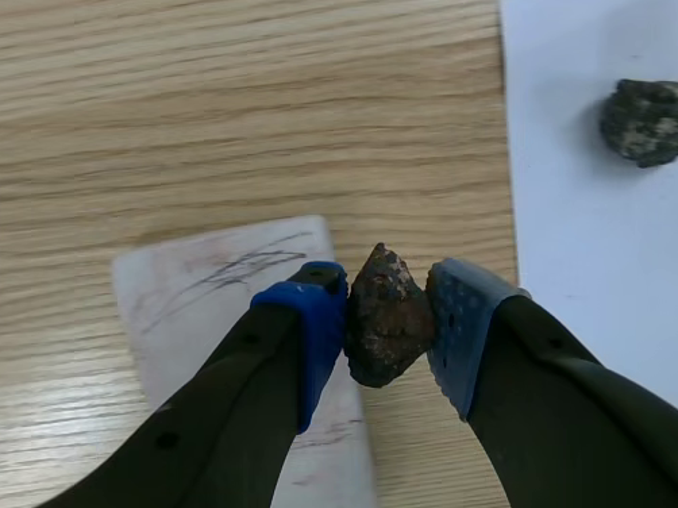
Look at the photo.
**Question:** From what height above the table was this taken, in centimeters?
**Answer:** 15.3 centimetres

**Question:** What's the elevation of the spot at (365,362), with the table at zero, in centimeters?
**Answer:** 2.3 centimetres

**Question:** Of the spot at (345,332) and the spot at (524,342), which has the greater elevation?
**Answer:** the spot at (524,342)

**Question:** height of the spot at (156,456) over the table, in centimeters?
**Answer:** 8.8 centimetres

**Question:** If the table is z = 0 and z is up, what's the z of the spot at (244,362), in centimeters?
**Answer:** 6.4 centimetres

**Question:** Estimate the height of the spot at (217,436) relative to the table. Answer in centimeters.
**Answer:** 8.4 centimetres

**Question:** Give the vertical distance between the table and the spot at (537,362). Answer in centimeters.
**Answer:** 5.9 centimetres

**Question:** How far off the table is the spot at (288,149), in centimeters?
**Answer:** 0.0 centimetres

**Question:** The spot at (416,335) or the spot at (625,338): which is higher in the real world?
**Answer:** the spot at (416,335)

